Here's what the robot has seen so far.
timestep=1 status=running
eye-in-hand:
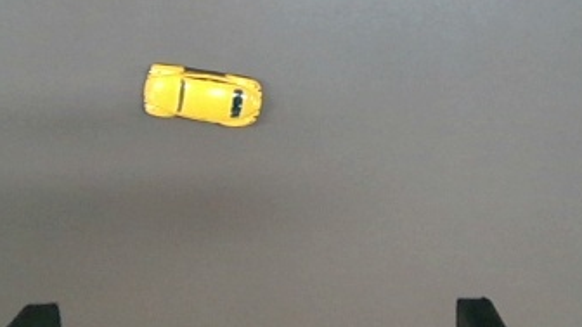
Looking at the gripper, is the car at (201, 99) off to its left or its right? left
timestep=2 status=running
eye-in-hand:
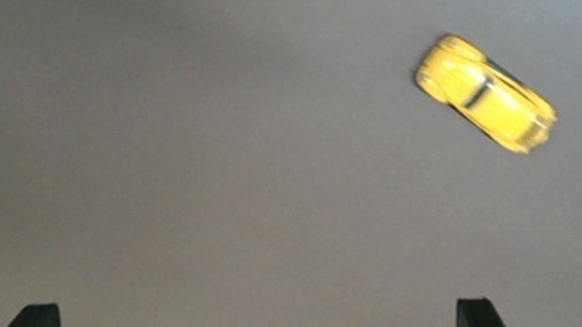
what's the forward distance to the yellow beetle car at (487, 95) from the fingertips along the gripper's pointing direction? about 31.4 cm
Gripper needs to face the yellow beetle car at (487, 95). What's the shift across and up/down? right by 14.3 cm and up by 0.2 cm
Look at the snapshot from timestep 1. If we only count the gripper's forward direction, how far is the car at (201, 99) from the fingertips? about 42.3 cm
